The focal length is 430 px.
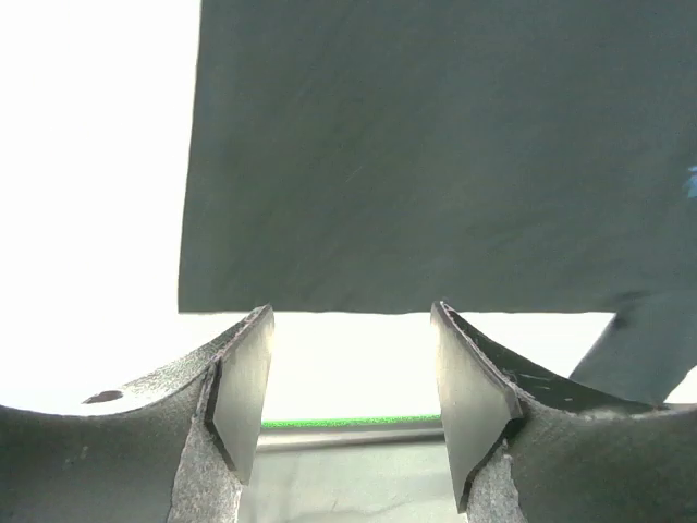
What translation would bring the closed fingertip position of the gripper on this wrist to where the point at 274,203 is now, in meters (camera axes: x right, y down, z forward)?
(-0.052, -0.059, 0.141)

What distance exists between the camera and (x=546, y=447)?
60 mm

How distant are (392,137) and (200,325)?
18.9 centimetres

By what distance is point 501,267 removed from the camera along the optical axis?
369 millimetres

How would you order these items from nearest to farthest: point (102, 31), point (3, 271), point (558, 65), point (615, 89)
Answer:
point (102, 31) → point (3, 271) → point (558, 65) → point (615, 89)

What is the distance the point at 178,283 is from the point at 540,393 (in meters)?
0.260

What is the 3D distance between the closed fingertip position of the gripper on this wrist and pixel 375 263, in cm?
18.2

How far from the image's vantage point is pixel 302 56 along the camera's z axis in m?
0.268

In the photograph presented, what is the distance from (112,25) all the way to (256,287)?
176mm

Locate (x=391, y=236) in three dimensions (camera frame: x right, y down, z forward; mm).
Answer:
(28, -20, 326)

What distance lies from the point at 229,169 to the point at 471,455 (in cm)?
23.1

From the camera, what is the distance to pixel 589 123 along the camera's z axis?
0.353 m

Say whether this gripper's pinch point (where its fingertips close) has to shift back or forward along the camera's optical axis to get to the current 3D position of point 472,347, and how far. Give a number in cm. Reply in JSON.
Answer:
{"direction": "back", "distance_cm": 4.5}

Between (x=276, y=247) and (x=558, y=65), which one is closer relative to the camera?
(x=276, y=247)

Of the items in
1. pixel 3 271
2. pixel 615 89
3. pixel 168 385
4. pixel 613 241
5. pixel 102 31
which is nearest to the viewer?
pixel 168 385

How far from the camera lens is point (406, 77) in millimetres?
293

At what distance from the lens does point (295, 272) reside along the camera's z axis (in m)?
0.311

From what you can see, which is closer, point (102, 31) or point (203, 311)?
point (102, 31)

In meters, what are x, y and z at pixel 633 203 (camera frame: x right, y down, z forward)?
(0.262, -0.057, 0.396)

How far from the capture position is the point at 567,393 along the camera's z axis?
2.99 inches

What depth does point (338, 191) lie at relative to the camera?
0.991ft

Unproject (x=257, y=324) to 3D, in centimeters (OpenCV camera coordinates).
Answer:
(-2.9, 1.8, 12.6)

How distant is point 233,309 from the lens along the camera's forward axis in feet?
0.999

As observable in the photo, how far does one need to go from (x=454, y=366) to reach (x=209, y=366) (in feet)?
0.206

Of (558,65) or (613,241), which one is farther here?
(613,241)

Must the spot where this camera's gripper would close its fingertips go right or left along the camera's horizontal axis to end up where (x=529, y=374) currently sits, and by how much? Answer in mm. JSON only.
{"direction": "right", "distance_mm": 38}

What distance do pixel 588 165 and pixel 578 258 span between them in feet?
0.283
